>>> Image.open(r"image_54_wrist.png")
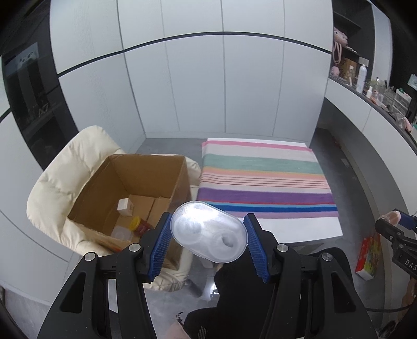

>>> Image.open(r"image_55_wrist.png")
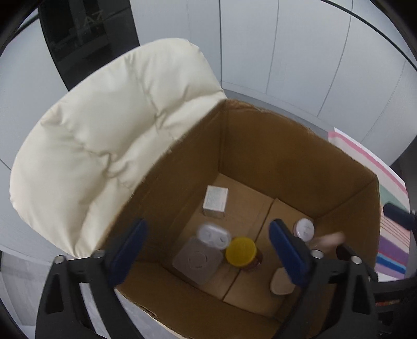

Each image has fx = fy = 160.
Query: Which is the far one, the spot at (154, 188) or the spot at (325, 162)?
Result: The spot at (325, 162).
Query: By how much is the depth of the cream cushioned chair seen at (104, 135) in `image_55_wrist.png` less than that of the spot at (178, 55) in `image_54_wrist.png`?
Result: 30.4 in.
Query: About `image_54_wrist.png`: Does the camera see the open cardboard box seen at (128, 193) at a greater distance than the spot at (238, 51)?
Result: Nope.
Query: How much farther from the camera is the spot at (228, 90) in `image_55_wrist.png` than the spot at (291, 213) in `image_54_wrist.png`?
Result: 32.2 in.
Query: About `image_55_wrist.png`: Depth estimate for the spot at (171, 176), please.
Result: 7.7 in.
